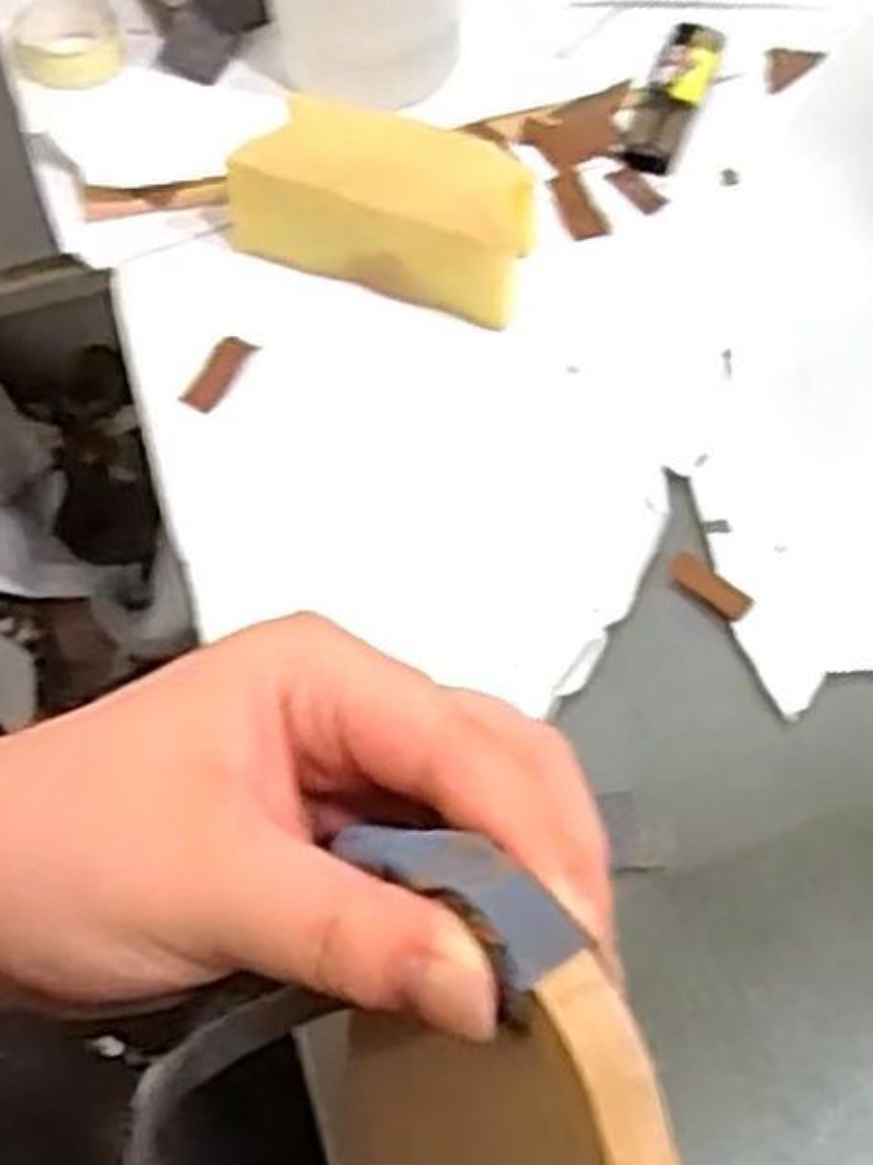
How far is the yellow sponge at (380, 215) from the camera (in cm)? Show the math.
Opposite edges: (229, 155), (533, 249)
Actual size ≈ 11.8 cm
Apparent size = √((533 - 229)² + (249 - 155)²) = 318 px
Focal length ≈ 1370 px
Distance = focal length × actual size / apparent size = 1370 × 11.8 / 318 = 50.8 cm
